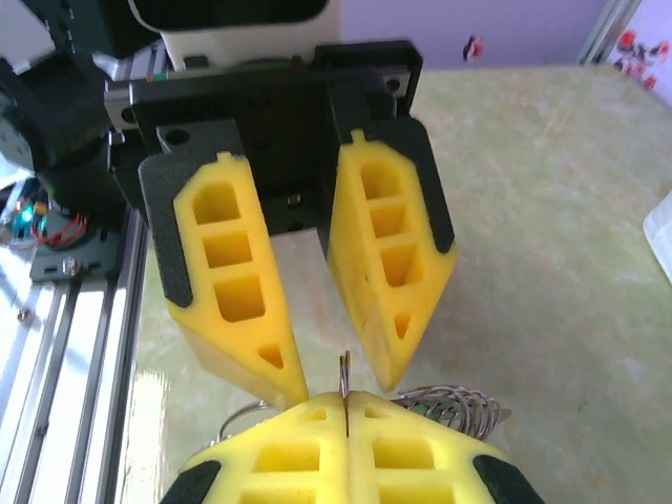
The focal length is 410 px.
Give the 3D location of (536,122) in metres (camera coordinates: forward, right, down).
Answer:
(0.550, 0.267, -0.177)

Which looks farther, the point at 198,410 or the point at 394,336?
the point at 198,410

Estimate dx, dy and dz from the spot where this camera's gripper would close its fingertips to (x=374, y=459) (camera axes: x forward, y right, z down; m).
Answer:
(-0.023, 0.004, -0.001)

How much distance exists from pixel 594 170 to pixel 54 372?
1.935 feet

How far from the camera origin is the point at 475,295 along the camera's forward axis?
0.369 m

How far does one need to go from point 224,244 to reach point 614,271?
1.383ft

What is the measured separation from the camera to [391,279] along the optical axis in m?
0.114

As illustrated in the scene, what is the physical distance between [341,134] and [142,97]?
0.054 meters

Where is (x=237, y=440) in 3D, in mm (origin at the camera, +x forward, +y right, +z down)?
(70, -17, 32)

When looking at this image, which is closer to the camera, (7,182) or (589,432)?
(589,432)

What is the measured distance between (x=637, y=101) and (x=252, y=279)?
728 millimetres

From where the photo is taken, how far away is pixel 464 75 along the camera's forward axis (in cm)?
61.8

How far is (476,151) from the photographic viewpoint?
50.0 centimetres

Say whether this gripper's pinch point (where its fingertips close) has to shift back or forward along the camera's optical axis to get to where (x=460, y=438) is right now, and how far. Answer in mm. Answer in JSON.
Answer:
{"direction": "back", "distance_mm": 24}

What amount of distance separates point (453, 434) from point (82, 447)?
29.9 cm

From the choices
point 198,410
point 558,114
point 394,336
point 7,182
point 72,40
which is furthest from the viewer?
point 558,114

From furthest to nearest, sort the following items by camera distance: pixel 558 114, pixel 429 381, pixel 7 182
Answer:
pixel 558 114
pixel 7 182
pixel 429 381

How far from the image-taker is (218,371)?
0.324ft

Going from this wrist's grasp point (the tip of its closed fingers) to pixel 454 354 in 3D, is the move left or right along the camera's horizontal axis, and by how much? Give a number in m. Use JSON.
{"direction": "right", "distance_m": 0.092}

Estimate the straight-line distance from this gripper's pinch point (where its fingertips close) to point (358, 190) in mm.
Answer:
55

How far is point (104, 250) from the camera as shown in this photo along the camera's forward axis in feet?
1.194

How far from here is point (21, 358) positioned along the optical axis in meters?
0.307

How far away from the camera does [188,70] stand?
0.386 feet

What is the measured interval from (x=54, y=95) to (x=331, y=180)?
276 millimetres

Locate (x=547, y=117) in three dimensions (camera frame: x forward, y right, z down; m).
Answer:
(0.560, 0.288, -0.187)

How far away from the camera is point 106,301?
343 mm

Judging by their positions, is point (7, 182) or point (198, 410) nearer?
point (198, 410)
